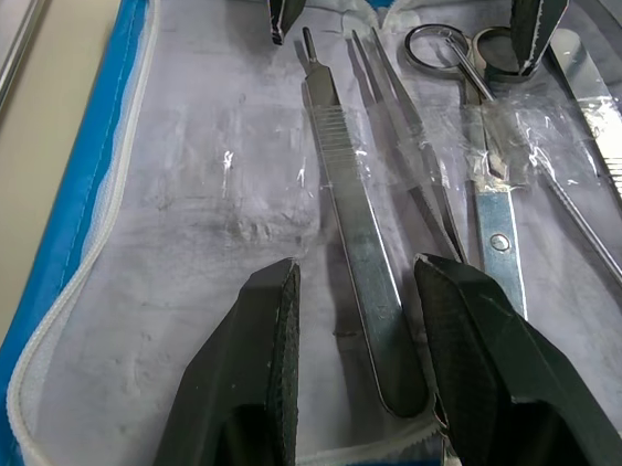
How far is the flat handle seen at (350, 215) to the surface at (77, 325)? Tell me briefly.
About 6.5 centimetres apart.
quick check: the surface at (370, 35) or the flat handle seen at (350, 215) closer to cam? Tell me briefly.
That's the flat handle seen at (350, 215).
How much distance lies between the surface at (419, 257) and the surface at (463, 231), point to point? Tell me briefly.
Roughly 1.9 centimetres.
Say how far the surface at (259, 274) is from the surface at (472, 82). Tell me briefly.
Roughly 9.6 centimetres in a straight line.
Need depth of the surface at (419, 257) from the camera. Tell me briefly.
9.5 centimetres, roughly.
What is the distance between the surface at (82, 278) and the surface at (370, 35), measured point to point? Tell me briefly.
About 11.5 centimetres, straight-line.
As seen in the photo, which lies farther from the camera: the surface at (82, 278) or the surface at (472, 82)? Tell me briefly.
That would be the surface at (472, 82).
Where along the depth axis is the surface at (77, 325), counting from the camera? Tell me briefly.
It's about 9.2 centimetres away.
